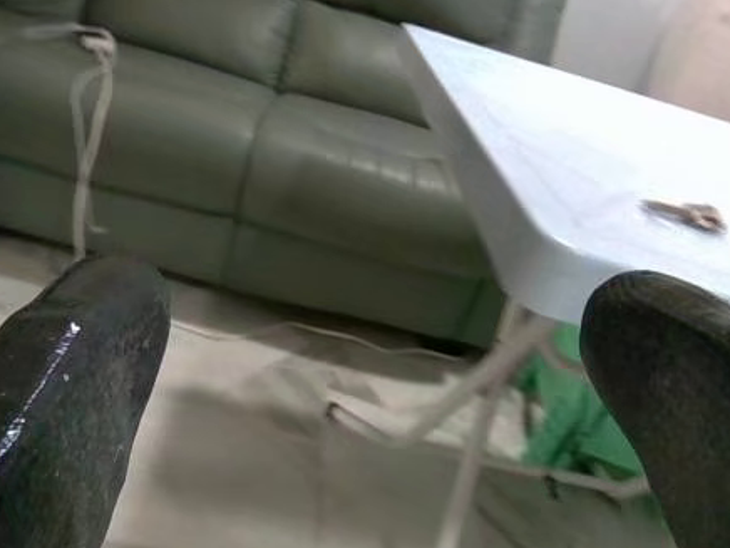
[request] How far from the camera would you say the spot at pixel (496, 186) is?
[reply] It's 44.8 cm away.
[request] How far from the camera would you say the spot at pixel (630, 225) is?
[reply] It's 43.8 cm away.
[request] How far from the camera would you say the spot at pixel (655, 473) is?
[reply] It's 8.7 cm away.
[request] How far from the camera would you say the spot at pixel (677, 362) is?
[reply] It's 8.2 cm away.
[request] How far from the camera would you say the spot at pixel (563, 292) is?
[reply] It's 36.7 cm away.
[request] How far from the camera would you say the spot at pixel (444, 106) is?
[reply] It's 62.5 cm away.
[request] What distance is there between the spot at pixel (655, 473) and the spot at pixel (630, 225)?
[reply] approx 37.9 cm
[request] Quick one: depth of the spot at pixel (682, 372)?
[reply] I'd estimate 8.0 cm.
